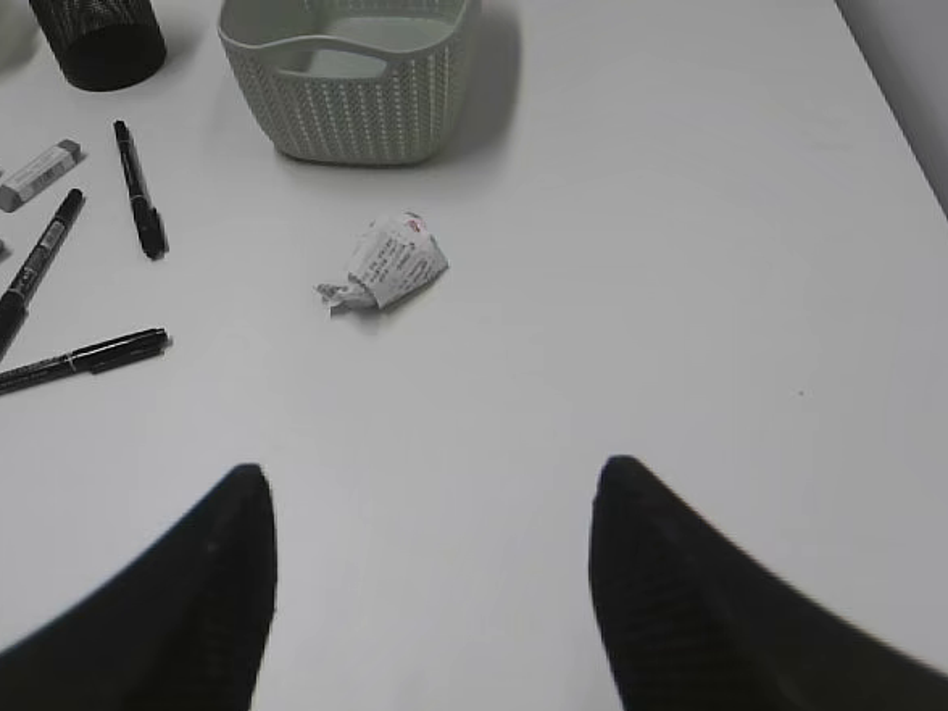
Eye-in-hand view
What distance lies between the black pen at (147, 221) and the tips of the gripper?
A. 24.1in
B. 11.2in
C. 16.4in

C

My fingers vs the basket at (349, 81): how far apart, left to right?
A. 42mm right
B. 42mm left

B

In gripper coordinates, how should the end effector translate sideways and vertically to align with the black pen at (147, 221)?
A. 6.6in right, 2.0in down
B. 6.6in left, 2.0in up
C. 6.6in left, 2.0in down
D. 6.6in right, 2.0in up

C

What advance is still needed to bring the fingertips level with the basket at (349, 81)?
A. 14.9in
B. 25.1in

A

